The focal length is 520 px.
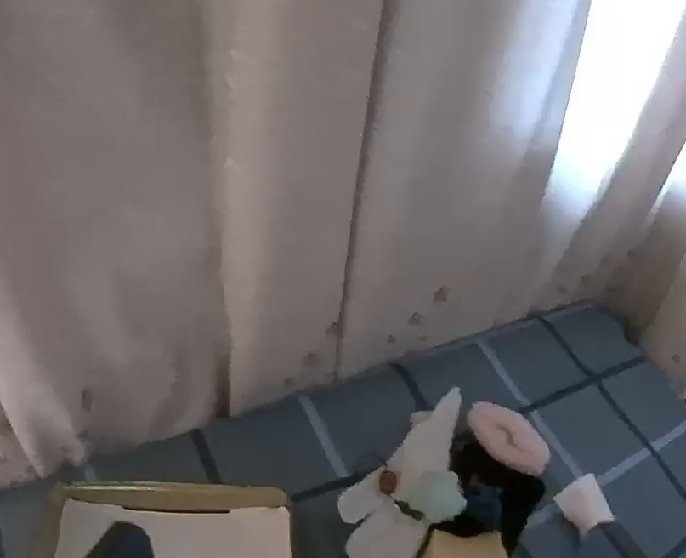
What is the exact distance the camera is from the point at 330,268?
395mm

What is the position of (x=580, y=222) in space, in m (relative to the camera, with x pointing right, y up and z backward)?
(0.245, 0.067, -0.503)

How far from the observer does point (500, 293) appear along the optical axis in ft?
1.732

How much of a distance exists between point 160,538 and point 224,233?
237 millimetres

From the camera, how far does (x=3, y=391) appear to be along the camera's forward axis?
300 mm

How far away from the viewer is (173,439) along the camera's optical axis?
16.81 inches

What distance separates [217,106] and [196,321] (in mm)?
182

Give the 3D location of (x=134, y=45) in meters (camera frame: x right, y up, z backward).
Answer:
(-0.111, 0.130, -0.245)

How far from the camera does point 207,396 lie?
452 millimetres

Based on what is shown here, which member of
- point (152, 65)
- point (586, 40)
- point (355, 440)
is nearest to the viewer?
point (152, 65)

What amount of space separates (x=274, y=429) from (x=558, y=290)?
0.365m

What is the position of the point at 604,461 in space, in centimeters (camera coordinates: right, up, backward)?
(25.9, -17.1, -44.1)

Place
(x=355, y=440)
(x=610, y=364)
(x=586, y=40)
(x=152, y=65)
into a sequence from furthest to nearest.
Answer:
(x=610, y=364) → (x=355, y=440) → (x=586, y=40) → (x=152, y=65)

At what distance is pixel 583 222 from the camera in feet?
1.645

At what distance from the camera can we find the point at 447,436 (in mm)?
420

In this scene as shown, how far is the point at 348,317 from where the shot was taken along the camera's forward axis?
0.450 m

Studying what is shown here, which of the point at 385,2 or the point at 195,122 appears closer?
the point at 385,2

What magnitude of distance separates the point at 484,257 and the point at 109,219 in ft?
1.058

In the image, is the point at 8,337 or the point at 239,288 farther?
the point at 239,288

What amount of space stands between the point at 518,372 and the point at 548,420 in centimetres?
6.6

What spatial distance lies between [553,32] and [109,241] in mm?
333

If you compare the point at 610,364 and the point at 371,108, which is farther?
the point at 610,364

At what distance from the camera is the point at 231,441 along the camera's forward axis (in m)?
0.428
